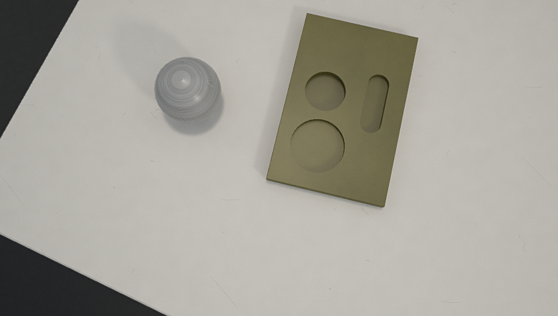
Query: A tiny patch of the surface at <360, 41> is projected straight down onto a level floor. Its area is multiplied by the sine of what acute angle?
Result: Around 90 deg.
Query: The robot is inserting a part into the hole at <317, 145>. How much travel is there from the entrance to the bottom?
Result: Around 0.006 m.
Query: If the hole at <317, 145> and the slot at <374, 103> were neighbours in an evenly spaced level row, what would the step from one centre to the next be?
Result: Around 0.065 m.
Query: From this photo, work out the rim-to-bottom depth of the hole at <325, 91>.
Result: Around 0.009 m.
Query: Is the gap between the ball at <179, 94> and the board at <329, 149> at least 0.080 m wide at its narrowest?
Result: No.
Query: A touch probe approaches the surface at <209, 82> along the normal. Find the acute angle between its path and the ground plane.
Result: Around 40 deg.
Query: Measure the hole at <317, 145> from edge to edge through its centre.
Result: Around 0.049 m.
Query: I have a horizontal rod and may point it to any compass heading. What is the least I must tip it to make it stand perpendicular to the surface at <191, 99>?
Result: Around 53 deg.
